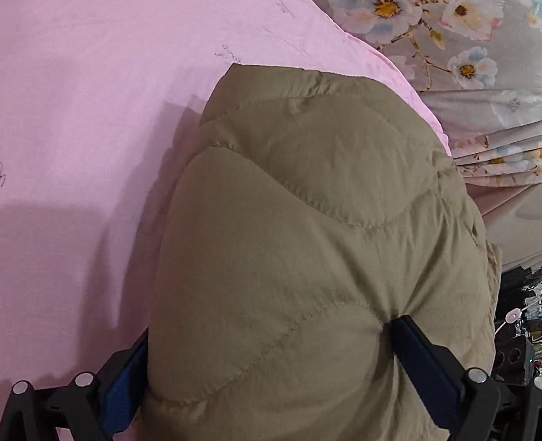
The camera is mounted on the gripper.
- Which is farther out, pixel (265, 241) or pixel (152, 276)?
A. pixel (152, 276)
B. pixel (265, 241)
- A. pixel (152, 276)
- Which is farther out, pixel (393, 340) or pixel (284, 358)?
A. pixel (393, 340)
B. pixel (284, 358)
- A. pixel (393, 340)
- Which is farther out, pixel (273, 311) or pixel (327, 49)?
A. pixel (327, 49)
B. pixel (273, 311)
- A. pixel (327, 49)
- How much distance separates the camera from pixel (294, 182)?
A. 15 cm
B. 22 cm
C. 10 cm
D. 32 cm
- C. 10 cm
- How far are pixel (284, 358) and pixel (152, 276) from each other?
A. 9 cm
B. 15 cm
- A. 9 cm
